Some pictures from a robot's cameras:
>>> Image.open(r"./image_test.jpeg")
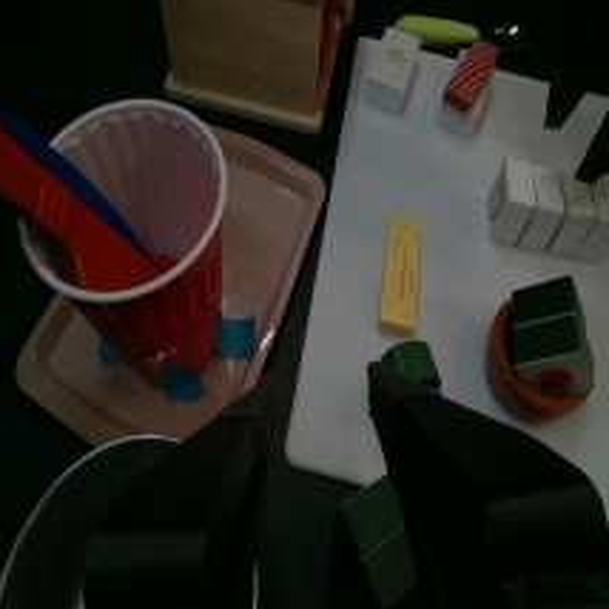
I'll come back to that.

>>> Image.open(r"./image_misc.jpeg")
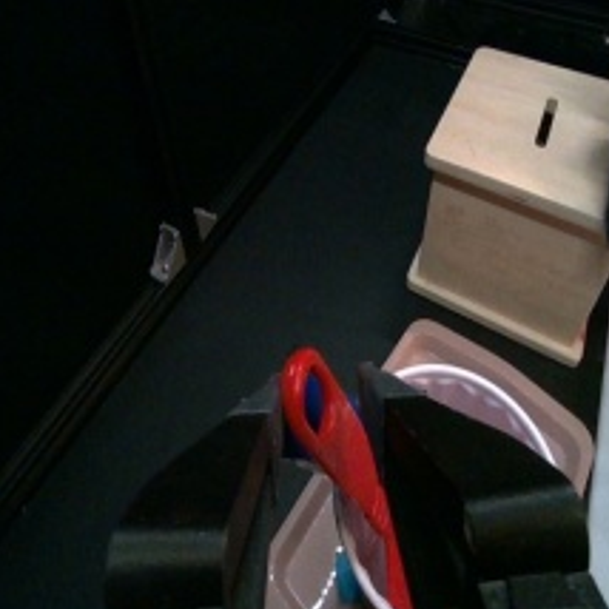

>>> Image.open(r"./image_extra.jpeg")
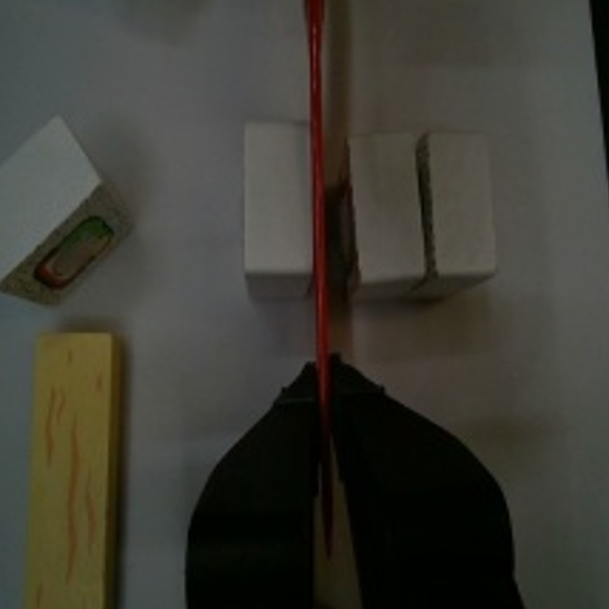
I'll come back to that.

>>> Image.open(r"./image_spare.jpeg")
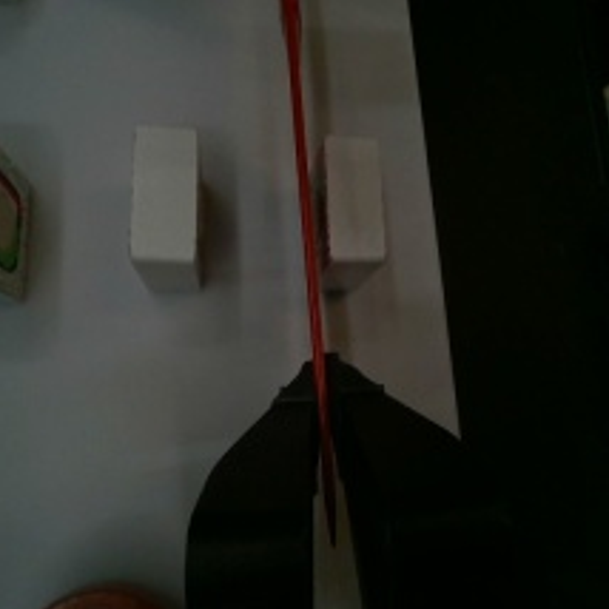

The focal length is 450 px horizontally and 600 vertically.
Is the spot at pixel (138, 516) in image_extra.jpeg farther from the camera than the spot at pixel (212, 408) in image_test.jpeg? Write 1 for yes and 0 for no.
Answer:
0
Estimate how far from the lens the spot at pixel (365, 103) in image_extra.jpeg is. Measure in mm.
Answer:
176 mm.
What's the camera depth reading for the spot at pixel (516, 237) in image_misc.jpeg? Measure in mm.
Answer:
323 mm.
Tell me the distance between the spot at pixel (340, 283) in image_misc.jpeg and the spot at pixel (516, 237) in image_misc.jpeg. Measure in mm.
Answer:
151 mm.
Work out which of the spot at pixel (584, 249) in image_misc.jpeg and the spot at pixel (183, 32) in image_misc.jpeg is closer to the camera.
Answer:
The spot at pixel (584, 249) in image_misc.jpeg.
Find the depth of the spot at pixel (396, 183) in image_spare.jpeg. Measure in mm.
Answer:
205 mm.
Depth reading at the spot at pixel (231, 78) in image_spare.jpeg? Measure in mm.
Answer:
195 mm.
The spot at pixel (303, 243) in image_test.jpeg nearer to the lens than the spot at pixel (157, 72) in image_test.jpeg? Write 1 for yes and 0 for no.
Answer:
1
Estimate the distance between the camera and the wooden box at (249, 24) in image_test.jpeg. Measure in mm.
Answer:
364 mm.
